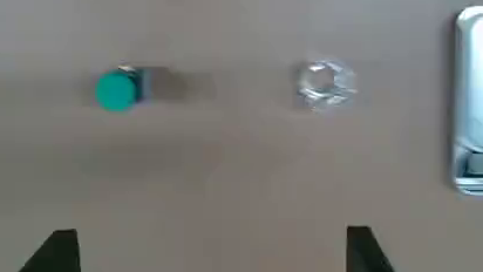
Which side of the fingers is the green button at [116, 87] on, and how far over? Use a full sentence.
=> With respect to the gripper tips, the lateral displacement of the green button at [116, 87] is 0.114 metres to the left.
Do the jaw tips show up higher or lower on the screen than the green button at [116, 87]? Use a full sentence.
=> The jaw tips are lower in the image.
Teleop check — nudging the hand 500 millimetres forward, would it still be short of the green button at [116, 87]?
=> no
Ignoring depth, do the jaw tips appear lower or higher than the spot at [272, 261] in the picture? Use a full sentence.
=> The jaw tips are higher in the picture.
